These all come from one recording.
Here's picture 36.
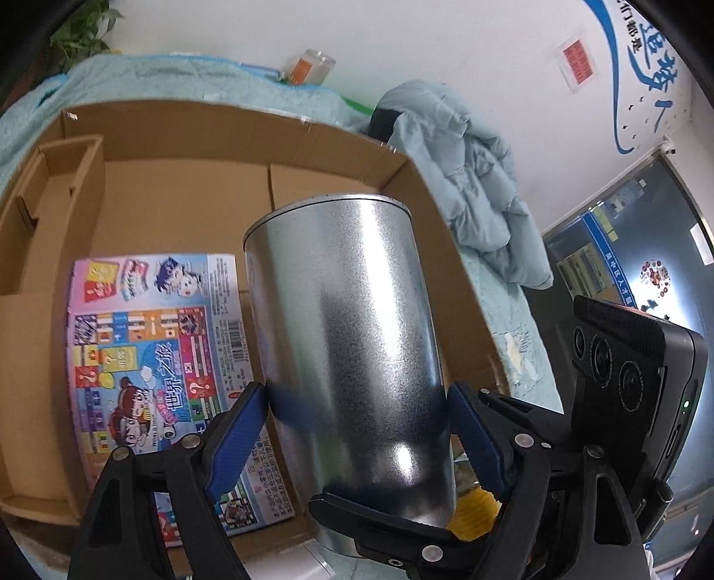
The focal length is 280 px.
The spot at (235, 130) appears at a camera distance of 21.6 cm.
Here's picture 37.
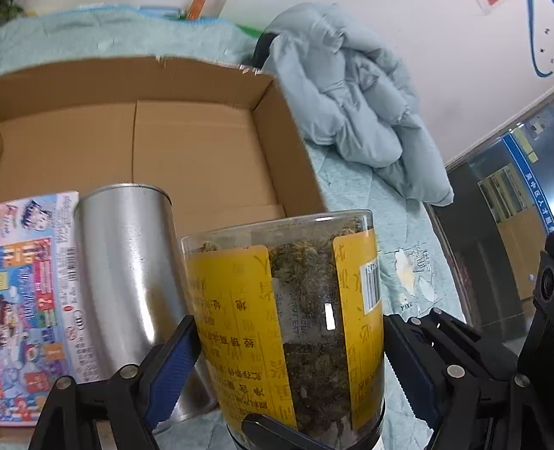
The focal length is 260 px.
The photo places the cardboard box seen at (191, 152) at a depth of 31.6 cm.
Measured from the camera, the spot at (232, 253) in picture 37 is 8.0 cm away.
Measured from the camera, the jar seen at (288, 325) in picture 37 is 7.8 cm away.
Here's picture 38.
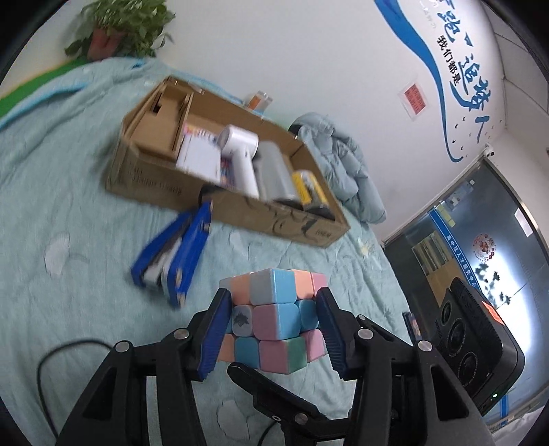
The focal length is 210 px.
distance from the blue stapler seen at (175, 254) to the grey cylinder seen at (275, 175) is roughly 21.3 cm
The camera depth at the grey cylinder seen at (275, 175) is 33.3 cm.
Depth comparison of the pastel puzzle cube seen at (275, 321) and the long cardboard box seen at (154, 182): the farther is the long cardboard box.
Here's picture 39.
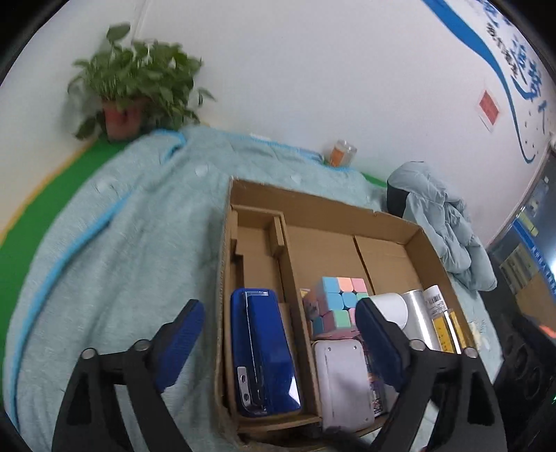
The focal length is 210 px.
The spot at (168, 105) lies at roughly 45.3 cm from the camera.
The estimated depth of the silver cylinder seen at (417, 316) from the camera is 23.1 cm.
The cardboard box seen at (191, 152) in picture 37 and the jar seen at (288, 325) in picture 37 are 29.3 cm apart.
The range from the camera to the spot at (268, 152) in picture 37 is 36.4 cm.
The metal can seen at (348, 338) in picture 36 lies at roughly 9.3 cm from the camera.
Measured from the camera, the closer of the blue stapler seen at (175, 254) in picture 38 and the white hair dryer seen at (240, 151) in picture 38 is the blue stapler.
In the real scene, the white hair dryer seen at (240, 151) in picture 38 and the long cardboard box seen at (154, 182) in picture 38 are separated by 15.7 cm, point to point.
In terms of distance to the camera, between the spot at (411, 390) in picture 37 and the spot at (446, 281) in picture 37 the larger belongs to the spot at (446, 281) in picture 37.
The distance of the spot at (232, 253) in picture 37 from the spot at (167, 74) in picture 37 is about 31.7 cm.
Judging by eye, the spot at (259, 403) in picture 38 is 9.2 cm from the camera.
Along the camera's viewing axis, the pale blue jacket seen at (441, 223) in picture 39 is 45.5 cm out.
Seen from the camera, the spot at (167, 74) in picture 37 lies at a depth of 27.9 cm.
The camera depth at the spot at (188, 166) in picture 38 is 23.9 cm.
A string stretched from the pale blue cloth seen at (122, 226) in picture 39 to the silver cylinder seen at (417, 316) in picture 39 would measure 42.4 cm.
